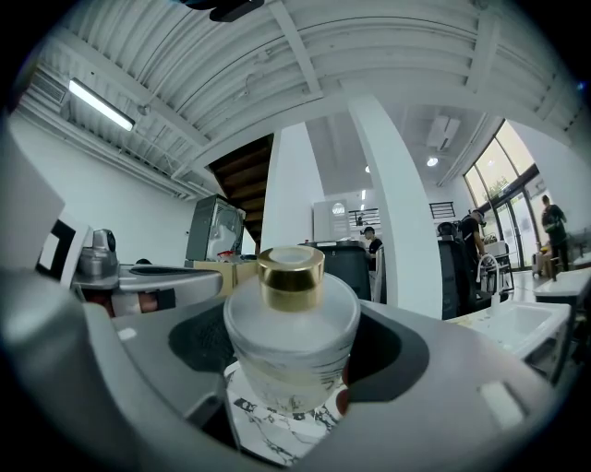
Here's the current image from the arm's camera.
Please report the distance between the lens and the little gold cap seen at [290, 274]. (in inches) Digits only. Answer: 2.1
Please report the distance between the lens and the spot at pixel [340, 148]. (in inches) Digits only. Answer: 176.0
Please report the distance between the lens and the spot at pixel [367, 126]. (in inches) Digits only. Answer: 28.5
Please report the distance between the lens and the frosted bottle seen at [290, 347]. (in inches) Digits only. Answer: 1.8
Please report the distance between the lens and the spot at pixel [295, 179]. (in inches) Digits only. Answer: 65.5
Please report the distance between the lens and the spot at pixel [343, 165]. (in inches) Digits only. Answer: 198.1
